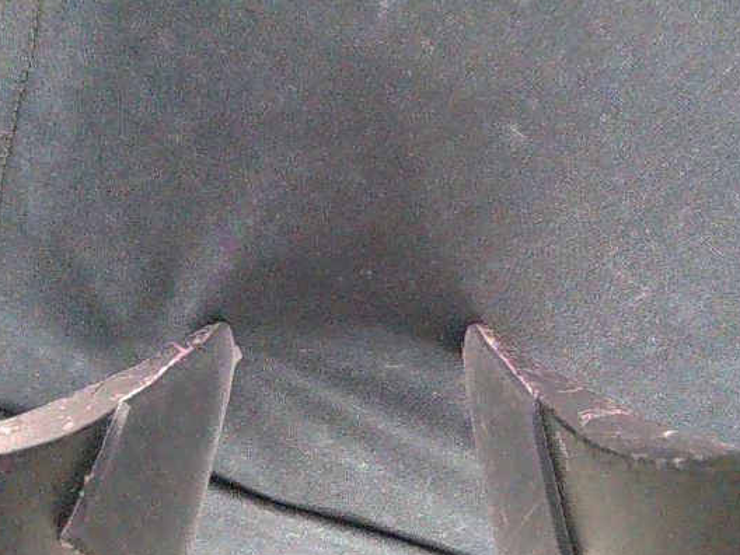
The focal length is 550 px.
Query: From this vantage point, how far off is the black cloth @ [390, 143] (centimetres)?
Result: That's 12.1 centimetres.
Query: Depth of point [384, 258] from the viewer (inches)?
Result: Approximately 5.3 inches.
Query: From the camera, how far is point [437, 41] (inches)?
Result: Close to 4.4 inches.
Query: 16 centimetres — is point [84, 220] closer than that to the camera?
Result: yes
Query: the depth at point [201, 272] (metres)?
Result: About 0.137 metres from the camera.
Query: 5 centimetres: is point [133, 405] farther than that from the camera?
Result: yes
